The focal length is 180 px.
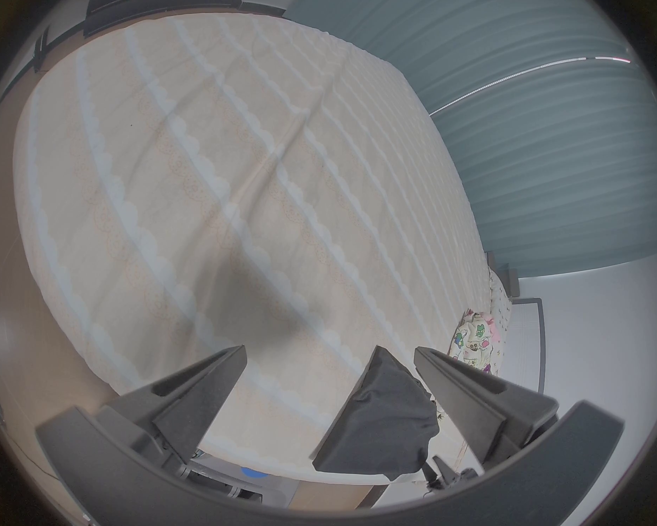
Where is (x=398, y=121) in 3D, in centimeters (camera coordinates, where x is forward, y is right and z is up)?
(42.4, 20.3, 40.7)

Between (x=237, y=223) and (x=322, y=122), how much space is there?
0.667 ft

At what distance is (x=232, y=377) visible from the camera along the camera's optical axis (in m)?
0.082

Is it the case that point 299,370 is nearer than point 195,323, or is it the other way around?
point 195,323

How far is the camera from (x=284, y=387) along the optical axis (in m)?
0.153

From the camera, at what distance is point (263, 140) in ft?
0.557

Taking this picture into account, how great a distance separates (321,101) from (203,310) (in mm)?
328

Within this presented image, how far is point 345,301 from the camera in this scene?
214mm

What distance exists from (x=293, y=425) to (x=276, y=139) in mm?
310

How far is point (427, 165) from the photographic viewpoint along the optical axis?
49.5 centimetres

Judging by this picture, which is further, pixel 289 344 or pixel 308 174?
pixel 308 174

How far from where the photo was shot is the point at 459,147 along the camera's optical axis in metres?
1.031

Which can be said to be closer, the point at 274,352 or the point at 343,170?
the point at 274,352

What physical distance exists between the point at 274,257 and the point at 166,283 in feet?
0.306

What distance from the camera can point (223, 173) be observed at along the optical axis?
143 mm

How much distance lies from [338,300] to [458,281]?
0.528 metres

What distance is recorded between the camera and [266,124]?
0.174 m

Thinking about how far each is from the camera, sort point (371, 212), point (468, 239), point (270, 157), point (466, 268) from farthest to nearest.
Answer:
point (468, 239) → point (466, 268) → point (371, 212) → point (270, 157)

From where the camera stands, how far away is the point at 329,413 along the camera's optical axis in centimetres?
17.7

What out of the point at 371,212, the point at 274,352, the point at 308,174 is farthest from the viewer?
the point at 371,212

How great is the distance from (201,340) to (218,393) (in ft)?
0.229

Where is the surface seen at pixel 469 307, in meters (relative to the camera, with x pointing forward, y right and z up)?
(0.607, 0.562, -0.176)

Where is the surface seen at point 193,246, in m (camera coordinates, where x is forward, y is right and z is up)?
(0.123, -0.106, 0.013)
